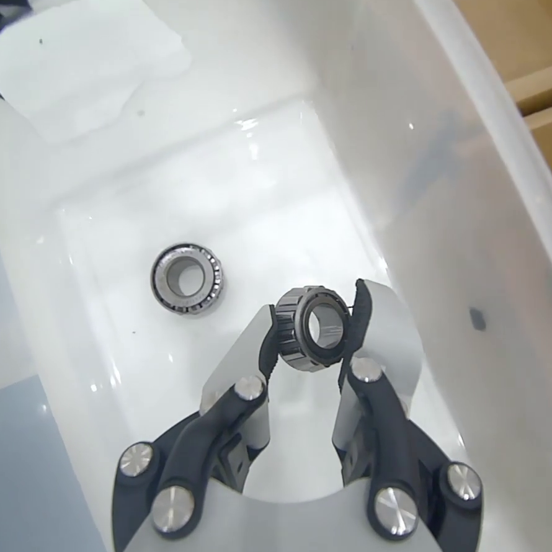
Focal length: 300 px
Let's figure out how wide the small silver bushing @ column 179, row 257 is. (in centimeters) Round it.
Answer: 4 centimeters
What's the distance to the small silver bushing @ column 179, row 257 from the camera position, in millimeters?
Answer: 156 millimeters
